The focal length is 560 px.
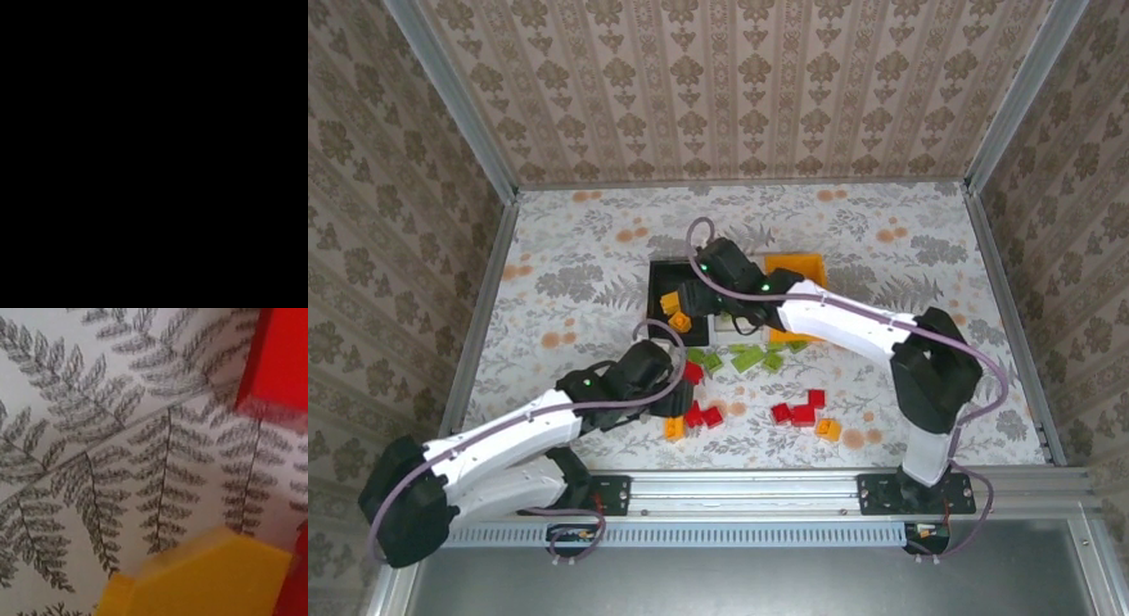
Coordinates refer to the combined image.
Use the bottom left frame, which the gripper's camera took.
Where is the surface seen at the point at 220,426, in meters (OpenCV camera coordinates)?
(0.017, -0.009, 0.145)

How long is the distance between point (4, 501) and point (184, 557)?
5.1cm

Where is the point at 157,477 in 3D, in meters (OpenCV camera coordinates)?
(0.001, 0.004, 0.145)

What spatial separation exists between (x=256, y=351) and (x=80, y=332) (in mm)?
46

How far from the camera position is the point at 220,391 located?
0.14 meters

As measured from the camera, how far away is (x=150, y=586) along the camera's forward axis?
4.43 inches

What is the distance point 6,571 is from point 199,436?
57 millimetres

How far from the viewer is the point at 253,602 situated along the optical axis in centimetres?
11.2

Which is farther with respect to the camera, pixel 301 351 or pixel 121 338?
pixel 121 338

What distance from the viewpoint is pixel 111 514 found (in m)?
0.14

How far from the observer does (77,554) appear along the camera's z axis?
0.473 feet

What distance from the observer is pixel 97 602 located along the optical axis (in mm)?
144

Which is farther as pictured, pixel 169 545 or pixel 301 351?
pixel 169 545

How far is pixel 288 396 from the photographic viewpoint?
11.3cm

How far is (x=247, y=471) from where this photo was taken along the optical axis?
0.473ft

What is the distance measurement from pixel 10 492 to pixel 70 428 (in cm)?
2.1

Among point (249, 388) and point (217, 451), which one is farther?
point (217, 451)

